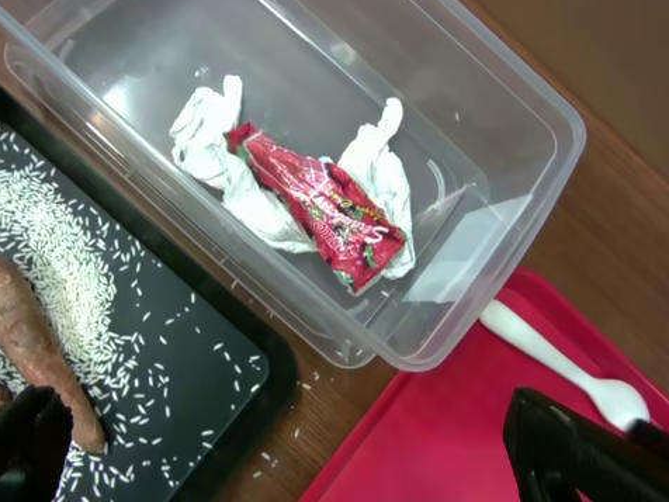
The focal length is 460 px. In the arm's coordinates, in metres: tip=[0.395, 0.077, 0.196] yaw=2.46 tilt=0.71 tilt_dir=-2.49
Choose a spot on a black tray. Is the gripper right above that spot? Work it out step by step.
Black tray: at (232, 363)
Going straight down, the gripper lands at: (219, 376)
Error right in the image ≈ 0.007 m
Error up in the image ≈ 0.008 m
Image right, in the arm's axes = (cos(yaw), sin(yaw)) = (cos(2.46), sin(2.46)) = (-0.777, 0.630)
Image up, in the arm's axes = (-sin(yaw), cos(yaw)) = (-0.630, -0.777)
Move = error right × image right + error up × image up = 0.007 × (-0.777, 0.630) + 0.008 × (-0.630, -0.777) = (-0.010, -0.002) m
New position = tip + move = (0.395, 0.077) + (-0.010, -0.002) = (0.385, 0.075) m
Length of the move = √((-0.010)² + (-0.002)²) = 0.010 m
Lined up (within 0.02 m)? 0.010 < 0.02, so yes
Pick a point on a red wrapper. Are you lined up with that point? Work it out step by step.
Red wrapper: at (322, 207)
Going straight down, the gripper lands at: (219, 376)
Error right in the image ≈ 0.060 m
Error up in the image ≈ 0.109 m
Image right, in the arm's axes = (cos(yaw), sin(yaw)) = (cos(2.46), sin(2.46)) = (-0.777, 0.630)
Image up, in the arm's axes = (-sin(yaw), cos(yaw)) = (-0.630, -0.777)
Move = error right × image right + error up × image up = 0.060 × (-0.777, 0.630) + 0.109 × (-0.630, -0.777) = (-0.115, -0.047) m
New position = tip + move = (0.395, 0.077) + (-0.115, -0.047) = (0.280, 0.030) m
Length of the move = √((-0.115)² + (-0.047)²) = 0.124 m
Lined up (within 0.02 m)? 0.124 ≥ 0.02, so no
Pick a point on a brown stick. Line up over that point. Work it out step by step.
Brown stick: at (21, 333)
Going straight down, the gripper lands at: (219, 376)
Error right in the image ≈ -0.111 m
Error up in the image ≈ 0.023 m
Image right, in the arm's axes = (cos(yaw), sin(yaw)) = (cos(2.46), sin(2.46)) = (-0.777, 0.630)
Image up, in the arm's axes = (-sin(yaw), cos(yaw)) = (-0.630, -0.777)
Move = error right × image right + error up × image up = -0.111 × (-0.777, 0.630) + 0.023 × (-0.630, -0.777) = (0.072, -0.088) m
New position = tip + move = (0.395, 0.077) + (0.072, -0.088) = (0.467, -0.011) m
Length of the move = √(0.072² + (-0.088)²) = 0.114 m
Lined up to begin with (within 0.02 m)? 0.114 ≥ 0.02, so no
